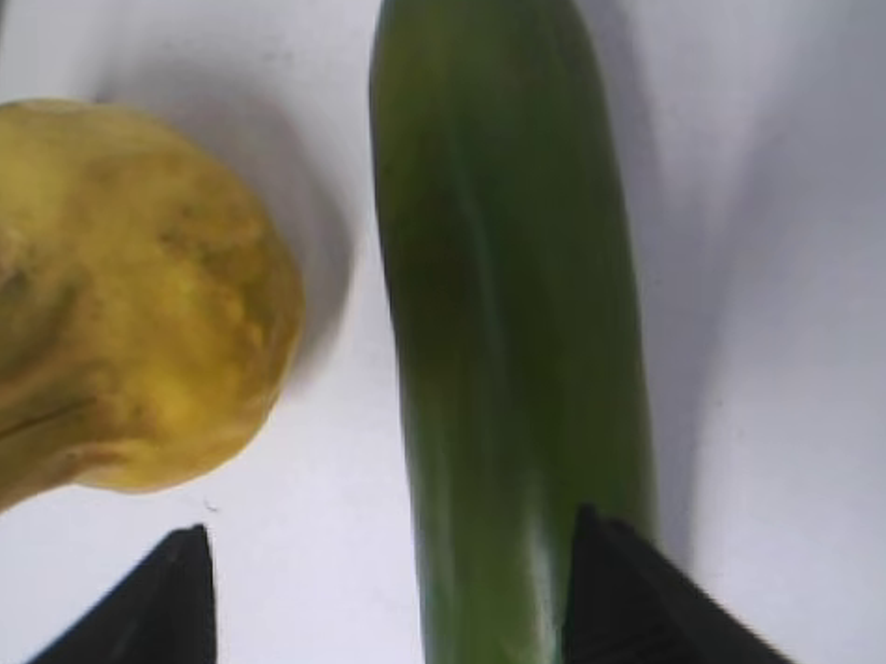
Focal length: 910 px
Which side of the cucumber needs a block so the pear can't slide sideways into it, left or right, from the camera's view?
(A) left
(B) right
(A) left
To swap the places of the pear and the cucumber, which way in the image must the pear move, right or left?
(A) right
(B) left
(A) right
